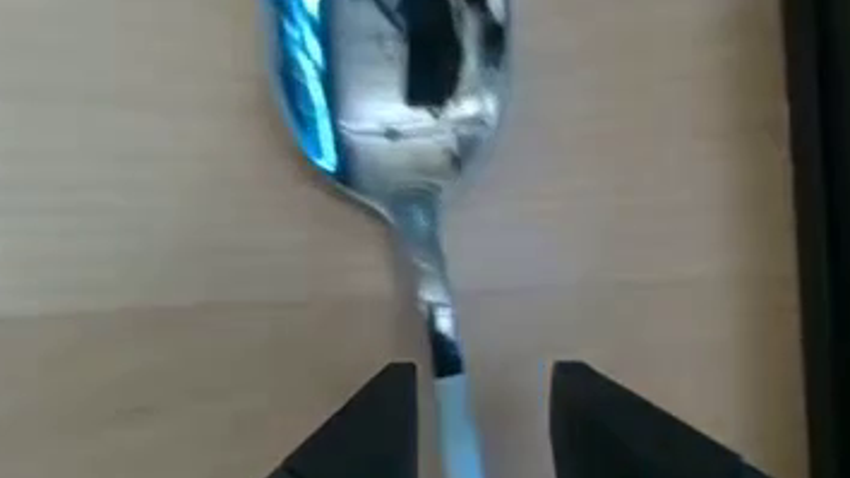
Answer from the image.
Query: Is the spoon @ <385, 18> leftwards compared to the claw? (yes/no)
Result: Yes.
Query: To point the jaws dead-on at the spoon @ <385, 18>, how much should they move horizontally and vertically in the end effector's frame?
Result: 1.7 cm to the left, 5.0 cm up.
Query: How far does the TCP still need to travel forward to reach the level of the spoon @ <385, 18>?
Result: Approximately 2.4 cm.
